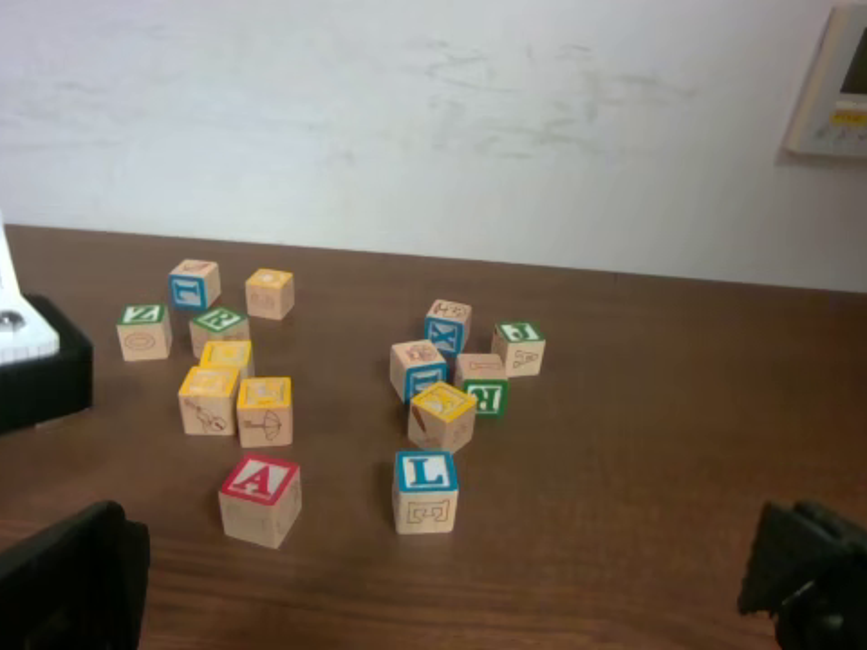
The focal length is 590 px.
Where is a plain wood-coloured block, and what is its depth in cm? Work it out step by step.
Location: (270, 287)
Edges: (270, 269), (270, 318)
Size in pixels = 318 - 269 = 49 px
Real size ~ 4.1 cm
Depth = focal length * real size / size in pixels = 590 * 4.1 / 49 = 49.4 cm
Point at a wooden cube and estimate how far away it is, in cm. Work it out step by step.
Location: (262, 486)
Edges: (249, 540), (271, 460)
Size in pixels = sqrt((271 - 249)**2 + (540 - 460)**2) = 83 px
Real size ~ 4.0 cm
Depth = focal length * real size / size in pixels = 590 * 4.0 / 83 = 28.4 cm
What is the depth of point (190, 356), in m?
0.43
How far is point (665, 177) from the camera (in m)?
0.59
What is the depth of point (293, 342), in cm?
46.0
